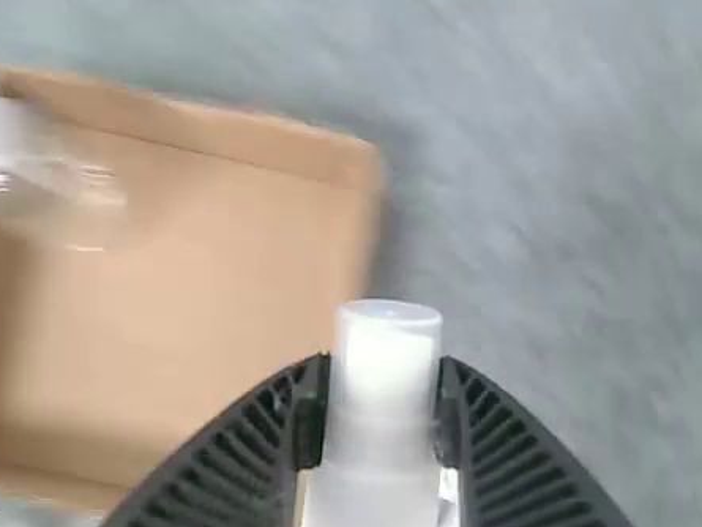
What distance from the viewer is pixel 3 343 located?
1.124 feet

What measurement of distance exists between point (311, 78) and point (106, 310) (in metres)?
0.156

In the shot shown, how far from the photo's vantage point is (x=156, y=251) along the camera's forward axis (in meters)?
0.354

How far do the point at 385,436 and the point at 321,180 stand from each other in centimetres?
24.4

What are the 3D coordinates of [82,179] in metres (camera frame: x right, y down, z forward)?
(-0.128, -0.041, 0.358)

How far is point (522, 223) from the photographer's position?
37.6cm

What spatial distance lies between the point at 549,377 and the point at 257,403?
0.273 m

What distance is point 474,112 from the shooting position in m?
0.388

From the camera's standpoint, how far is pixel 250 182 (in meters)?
0.360

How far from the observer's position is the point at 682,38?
0.392 metres

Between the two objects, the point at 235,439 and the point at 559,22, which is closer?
the point at 235,439

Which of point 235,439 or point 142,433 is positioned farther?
point 142,433

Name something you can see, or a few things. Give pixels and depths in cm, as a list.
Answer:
- cardboard box [186,147]: 36.1 cm

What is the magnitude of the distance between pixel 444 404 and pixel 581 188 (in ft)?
0.949

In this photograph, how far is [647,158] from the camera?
1.255ft

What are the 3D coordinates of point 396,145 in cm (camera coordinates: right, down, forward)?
(2.5, -6.3, 38.2)

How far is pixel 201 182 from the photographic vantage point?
0.361 meters
